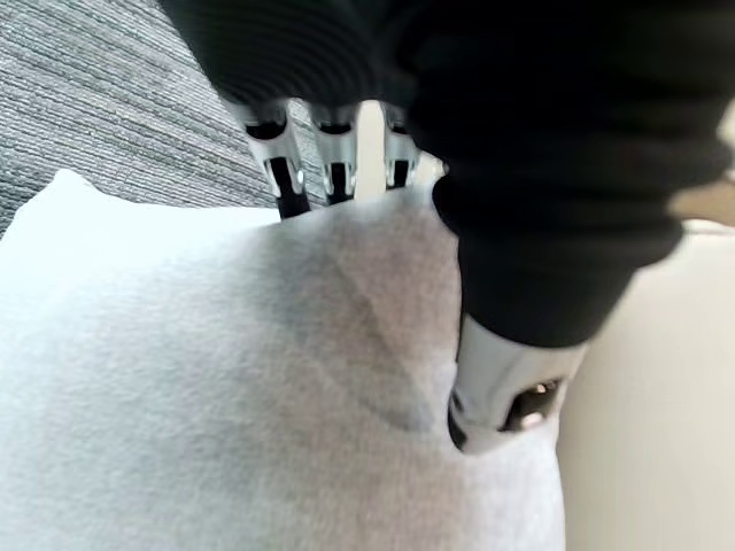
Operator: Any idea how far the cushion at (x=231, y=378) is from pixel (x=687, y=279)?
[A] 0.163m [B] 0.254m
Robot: A
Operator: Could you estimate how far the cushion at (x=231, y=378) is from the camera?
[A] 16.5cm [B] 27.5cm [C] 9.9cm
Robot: C
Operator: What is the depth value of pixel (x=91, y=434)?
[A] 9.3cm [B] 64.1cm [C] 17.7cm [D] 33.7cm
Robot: A
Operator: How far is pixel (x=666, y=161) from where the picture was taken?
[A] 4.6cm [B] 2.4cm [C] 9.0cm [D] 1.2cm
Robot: A
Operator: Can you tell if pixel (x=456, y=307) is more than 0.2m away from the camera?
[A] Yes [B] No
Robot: B
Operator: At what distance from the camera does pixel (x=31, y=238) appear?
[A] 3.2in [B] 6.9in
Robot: B
